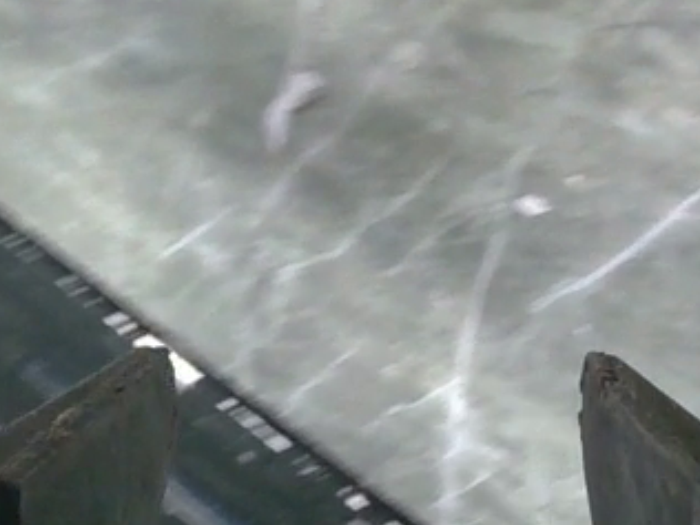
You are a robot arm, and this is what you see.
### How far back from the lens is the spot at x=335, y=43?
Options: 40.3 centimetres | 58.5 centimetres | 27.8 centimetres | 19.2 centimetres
27.8 centimetres

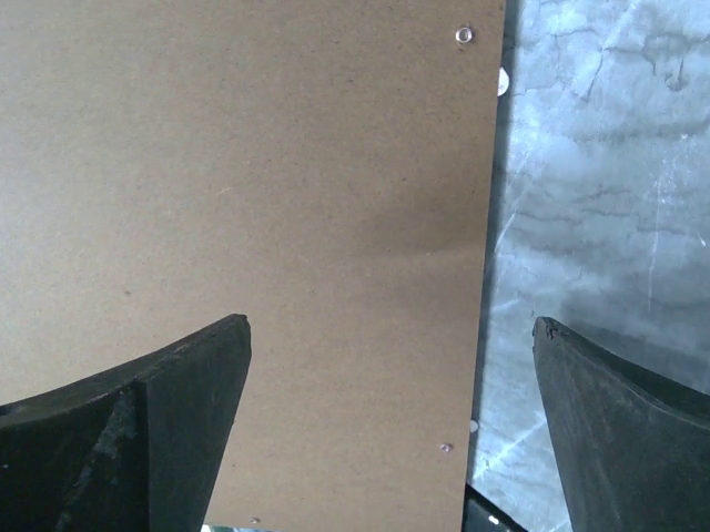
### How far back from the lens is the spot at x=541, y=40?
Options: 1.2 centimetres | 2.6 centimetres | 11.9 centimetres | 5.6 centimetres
11.9 centimetres

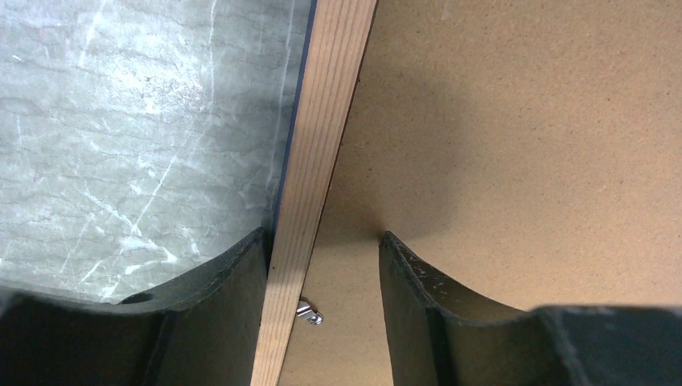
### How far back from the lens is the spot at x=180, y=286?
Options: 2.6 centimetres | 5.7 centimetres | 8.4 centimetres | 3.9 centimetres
8.4 centimetres

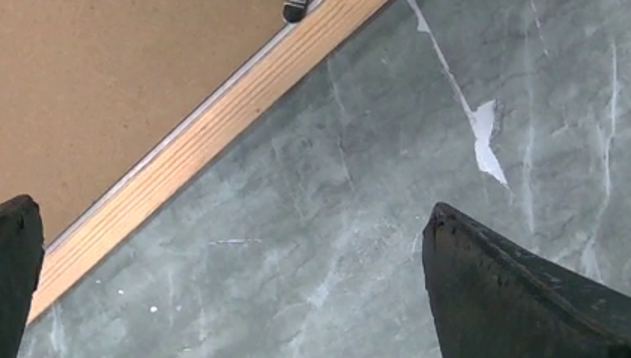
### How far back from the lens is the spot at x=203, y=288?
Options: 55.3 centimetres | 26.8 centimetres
26.8 centimetres

